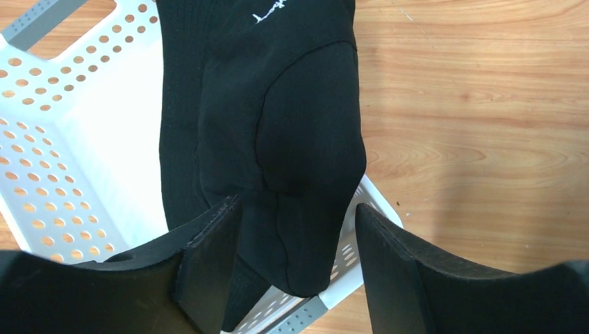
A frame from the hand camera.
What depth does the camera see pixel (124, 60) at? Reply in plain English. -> The distance between the lens and pixel (124, 60) is 292 mm.
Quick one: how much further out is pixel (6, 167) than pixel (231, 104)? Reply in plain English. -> Seen from the camera, pixel (6, 167) lies further off than pixel (231, 104) by about 84 mm.
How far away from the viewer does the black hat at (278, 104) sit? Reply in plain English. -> The black hat at (278, 104) sits 130 mm from the camera.
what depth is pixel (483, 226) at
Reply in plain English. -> The distance from the camera to pixel (483, 226) is 243 mm.
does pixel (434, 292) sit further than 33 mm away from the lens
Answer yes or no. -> Yes.
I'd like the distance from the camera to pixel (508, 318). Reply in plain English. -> The depth of pixel (508, 318) is 45 mm.
